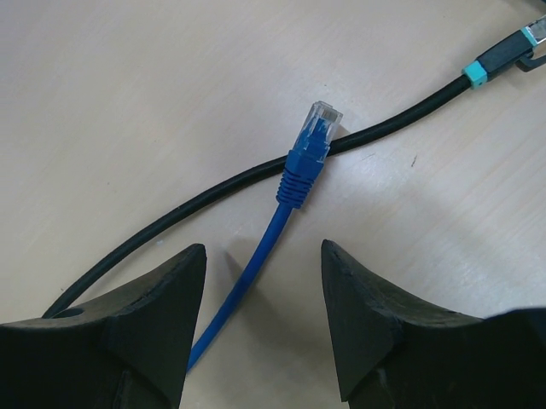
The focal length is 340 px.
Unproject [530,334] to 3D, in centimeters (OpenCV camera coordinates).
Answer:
(2.4, 1.2, 3.2)

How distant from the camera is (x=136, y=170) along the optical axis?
177mm

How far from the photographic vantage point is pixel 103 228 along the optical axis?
18.2 centimetres

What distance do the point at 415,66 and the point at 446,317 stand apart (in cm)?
11.2

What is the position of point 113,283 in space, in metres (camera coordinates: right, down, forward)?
(-0.086, 0.041, 0.180)

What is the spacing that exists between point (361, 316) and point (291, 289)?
0.245ft

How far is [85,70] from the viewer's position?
0.188 m

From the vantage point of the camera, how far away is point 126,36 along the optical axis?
0.593 feet

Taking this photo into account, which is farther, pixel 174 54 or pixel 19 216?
pixel 19 216

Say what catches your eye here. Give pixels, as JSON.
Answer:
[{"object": "black cable", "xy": [171, 217]}, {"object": "blue cable", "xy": [248, 282]}]

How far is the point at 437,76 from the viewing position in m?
0.137

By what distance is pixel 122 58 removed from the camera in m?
0.181

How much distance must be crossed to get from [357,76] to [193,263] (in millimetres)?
105

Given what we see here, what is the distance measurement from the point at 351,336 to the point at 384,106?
3.83 inches

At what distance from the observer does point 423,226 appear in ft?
0.452

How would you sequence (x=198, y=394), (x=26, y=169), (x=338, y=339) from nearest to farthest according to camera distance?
(x=338, y=339)
(x=198, y=394)
(x=26, y=169)

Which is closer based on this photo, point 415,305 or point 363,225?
point 415,305

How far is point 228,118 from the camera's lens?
0.163 meters
